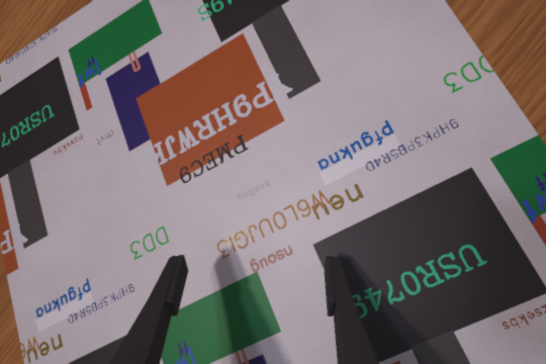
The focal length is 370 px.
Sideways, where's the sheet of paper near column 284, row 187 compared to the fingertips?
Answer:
right 0.9 centimeters
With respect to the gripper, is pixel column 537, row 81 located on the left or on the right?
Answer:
right
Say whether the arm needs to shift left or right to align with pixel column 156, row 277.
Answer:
left
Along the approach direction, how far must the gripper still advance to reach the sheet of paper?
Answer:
approx. 2.6 centimeters
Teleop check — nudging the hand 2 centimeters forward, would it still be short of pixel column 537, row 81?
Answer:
yes
